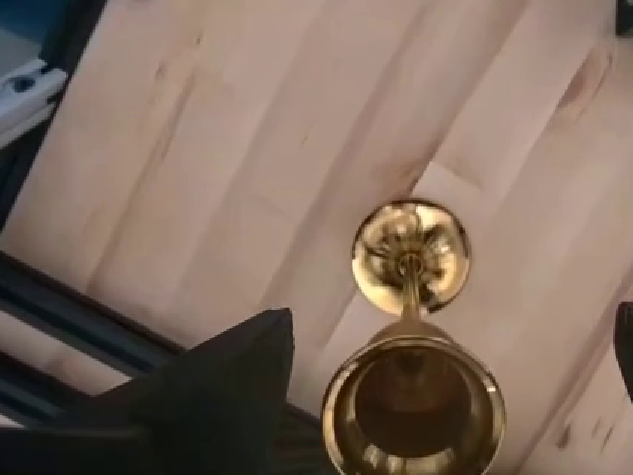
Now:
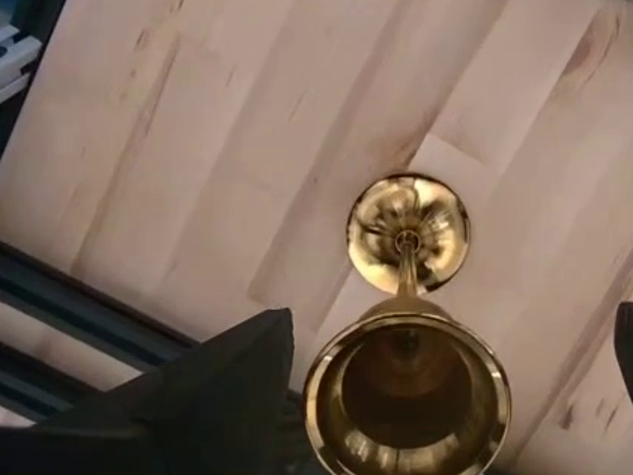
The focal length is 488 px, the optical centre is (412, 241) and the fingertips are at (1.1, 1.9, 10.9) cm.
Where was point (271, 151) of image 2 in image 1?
[281, 177]
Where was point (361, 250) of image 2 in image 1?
[366, 272]
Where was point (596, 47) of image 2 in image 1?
[589, 81]
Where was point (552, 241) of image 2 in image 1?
[549, 265]
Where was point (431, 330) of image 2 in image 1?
[435, 351]
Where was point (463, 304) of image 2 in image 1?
[464, 326]
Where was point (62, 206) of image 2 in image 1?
[79, 229]
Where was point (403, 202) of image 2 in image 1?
[407, 226]
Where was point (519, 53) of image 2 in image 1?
[517, 86]
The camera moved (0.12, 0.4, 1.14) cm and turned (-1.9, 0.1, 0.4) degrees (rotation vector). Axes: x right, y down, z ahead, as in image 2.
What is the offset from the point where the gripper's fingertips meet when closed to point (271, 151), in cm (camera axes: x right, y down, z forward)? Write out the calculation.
Same point in image 1: (281, 177)
Lens distortion: small, but there's too little parallax to triangulate reliably
Estimated depth ≈ 25.9 cm
Right of the camera = (x - centre x) * depth / focal length = (271 - 412) * 25.9 / 488 = -7.5 cm
Down from the camera = (y - centre y) * depth / focal length = (151 - 241) * 25.9 / 488 = -4.8 cm
From the fingertips = (right, down, depth) - fingertips = (-7.5, -4.8, 25.9) - (1.1, 1.9, 10.9) = (-8.6, -6.7, 15.0) cm
Would the fingertips close on that exact spot? no
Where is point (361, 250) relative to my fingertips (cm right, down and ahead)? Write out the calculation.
Same point in image 1: (366, 272)
Lens distortion: small
With the camera's turn undone = (366, 272) rotated by (1.9, -0.1, -0.4) degrees = (365, 256)
Shift in y = 256 - 250 = 6 px, too small to triangulate
Estimated depth ≈ 26.0 cm
Right of the camera = (x - centre x) * depth / focal length = (361 - 412) * 26.0 / 488 = -2.7 cm
Down from the camera = (y - centre y) * depth / focal length = (250 - 241) * 26.0 / 488 = 0.5 cm
From the fingertips = (right, down, depth) - fingertips = (-2.7, 0.5, 26.0) - (1.1, 1.9, 10.9) = (-3.8, -1.4, 15.1) cm
Would the fingertips close on that exact spot? no
